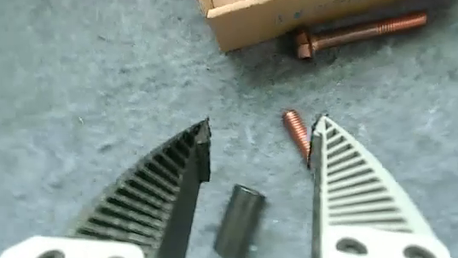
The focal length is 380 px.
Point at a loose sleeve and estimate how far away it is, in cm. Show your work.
Pixel: (239, 223)
Opposite edges: (223, 218), (256, 230)
Apparent size = √((256 − 223)² + (230 − 218)²) = 35 px
Physical size ≈ 1.7 cm
Depth = focal length × physical size / apparent size = 380 × 1.7 / 35 = 18.5 cm
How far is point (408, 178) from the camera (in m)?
0.20
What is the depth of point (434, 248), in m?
0.07
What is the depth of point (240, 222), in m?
0.19
